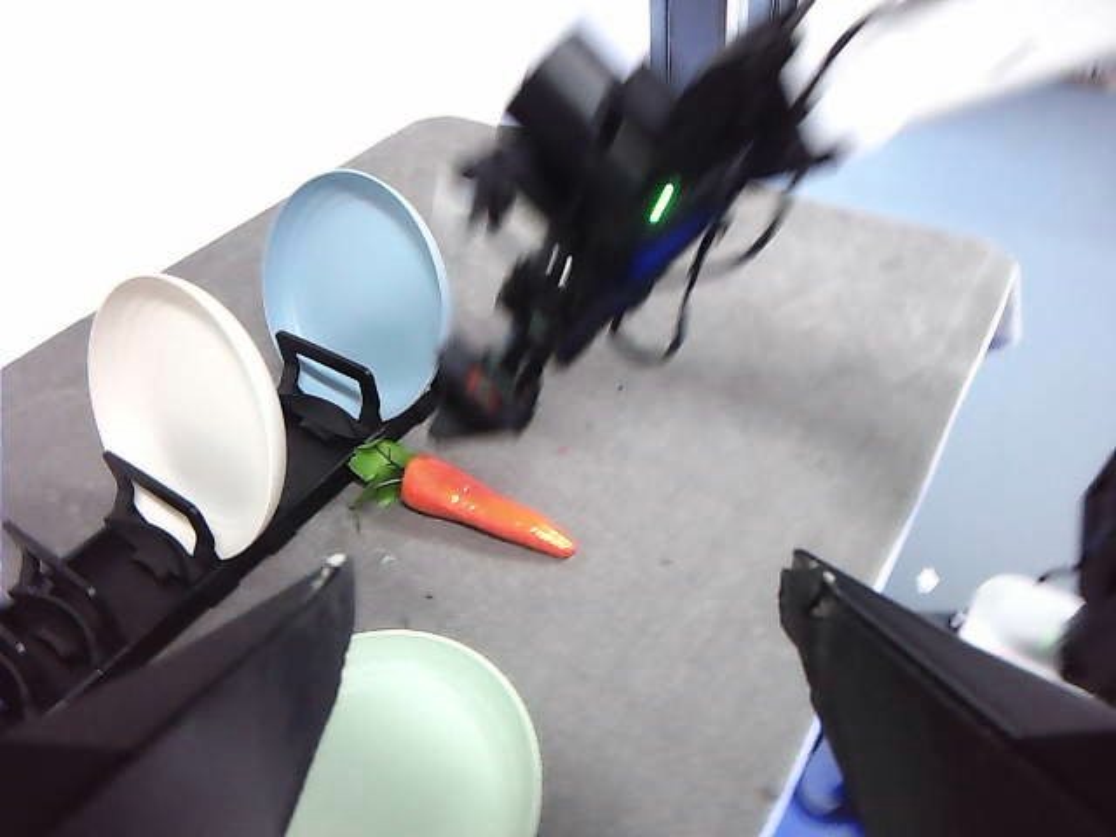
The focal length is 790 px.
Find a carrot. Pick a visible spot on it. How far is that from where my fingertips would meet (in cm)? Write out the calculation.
Where the fingertips would meet: at (570, 579), depth ≈ 13.3 cm
Carrot: at (436, 487), depth ≈ 57.6 cm
Forward = object depth - fingertip depth = 57.6 - 13.3 = 44.3 cm
Right of the fingertips ≈ -9.8 cm
Down from the fingertips ≈ 2.2 cm
Distance = sqrt(forward^2 + right^2 + down^2) = sqrt(44.3^2 + (-9.8)^2 + 2.2^2) = 45.4 cm
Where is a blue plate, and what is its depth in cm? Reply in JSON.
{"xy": [354, 271], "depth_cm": 63.7}
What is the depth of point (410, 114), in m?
1.076
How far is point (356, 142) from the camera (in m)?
1.017
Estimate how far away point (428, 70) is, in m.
1.072
